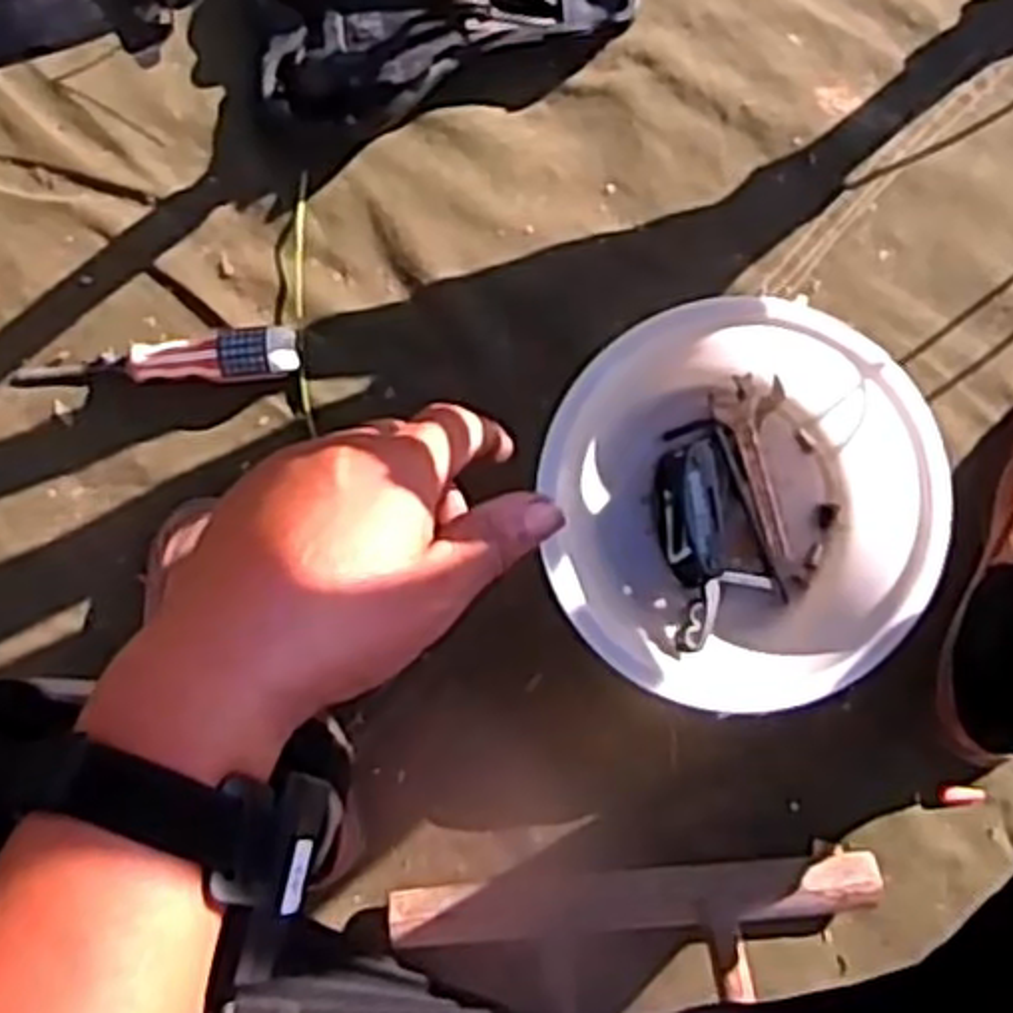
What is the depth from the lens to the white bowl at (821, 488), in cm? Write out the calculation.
Edges: (744, 295), (744, 715)
Physical size across the view ≈ 26.9 cm
Size in the image = 715 − 295 = 420 px
Focal length ≈ 1230 px
Distance from the camera = focal length × physical size ÷ size in the image = 1230 × 26.9 ÷ 420 = 78.8 cm
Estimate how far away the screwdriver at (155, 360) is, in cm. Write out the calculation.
Edges: (12, 375), (302, 349)
Physical size across the view ≈ 19.4 cm
Size in the image = √((302 − 12)² + (375 − 349)²) = 291 px
Distance from the camera = focal length × physical size ÷ size in the image = 1230 × 19.4 ÷ 291 = 82.0 cm
